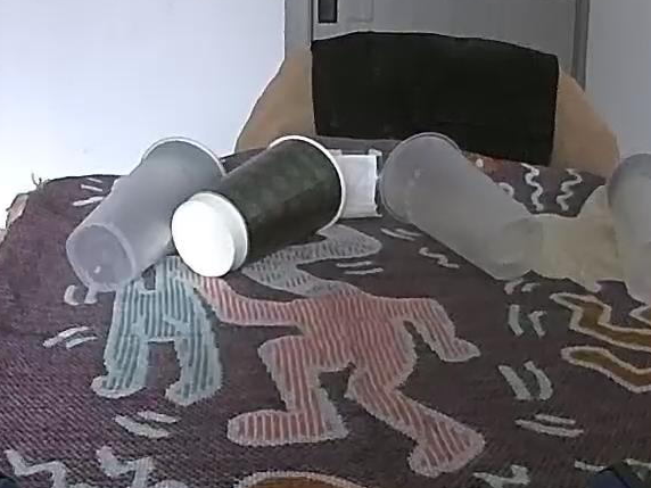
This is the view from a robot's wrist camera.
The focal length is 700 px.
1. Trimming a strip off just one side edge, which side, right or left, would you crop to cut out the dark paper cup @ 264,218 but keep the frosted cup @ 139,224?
Right.
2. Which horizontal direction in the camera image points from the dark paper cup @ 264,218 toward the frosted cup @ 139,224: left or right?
Left.
